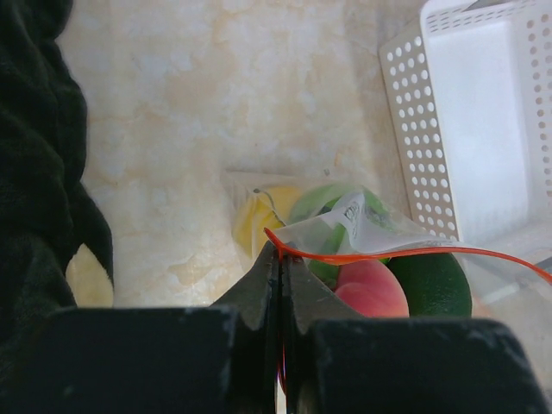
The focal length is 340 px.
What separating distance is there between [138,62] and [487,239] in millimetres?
455

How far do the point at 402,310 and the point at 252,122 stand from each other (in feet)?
0.762

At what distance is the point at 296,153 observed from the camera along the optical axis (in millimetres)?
355

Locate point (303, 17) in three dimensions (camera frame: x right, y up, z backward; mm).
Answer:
(23, 193, -340)

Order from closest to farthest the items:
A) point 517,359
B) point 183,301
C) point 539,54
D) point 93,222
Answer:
point 517,359
point 93,222
point 183,301
point 539,54

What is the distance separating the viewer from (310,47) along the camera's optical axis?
34.6cm

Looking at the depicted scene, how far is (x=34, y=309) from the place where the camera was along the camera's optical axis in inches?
9.42

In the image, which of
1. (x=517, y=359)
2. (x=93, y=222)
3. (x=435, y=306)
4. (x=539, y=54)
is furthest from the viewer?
(x=539, y=54)

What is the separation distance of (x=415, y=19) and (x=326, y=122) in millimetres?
122

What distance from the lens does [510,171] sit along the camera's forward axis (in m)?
0.433

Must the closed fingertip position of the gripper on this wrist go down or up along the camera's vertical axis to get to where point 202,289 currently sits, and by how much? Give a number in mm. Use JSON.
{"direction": "down", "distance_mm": 65}

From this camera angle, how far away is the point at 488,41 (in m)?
0.401

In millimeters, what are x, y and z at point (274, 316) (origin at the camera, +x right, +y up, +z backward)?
(-1, -23, -73)

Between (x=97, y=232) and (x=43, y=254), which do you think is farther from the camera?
(x=97, y=232)

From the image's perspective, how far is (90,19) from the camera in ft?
0.954

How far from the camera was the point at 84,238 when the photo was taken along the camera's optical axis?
29.0 centimetres

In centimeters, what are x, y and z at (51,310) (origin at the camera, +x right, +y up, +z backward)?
(-17.2, -7.7, -25.0)

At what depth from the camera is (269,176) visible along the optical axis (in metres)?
0.350

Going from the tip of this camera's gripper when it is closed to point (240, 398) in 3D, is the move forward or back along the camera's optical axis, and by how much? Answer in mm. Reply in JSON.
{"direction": "back", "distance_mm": 106}

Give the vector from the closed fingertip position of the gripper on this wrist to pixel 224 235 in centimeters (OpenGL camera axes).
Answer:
(-5.8, -1.0, -19.6)

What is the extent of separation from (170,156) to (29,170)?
0.400 feet

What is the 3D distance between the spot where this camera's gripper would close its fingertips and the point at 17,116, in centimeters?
19.7

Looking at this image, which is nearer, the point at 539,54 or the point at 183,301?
the point at 183,301

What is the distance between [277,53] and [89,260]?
26.4 cm

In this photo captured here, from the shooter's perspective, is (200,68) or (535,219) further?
(535,219)

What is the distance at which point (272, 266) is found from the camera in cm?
11.3

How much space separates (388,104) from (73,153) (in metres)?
0.317
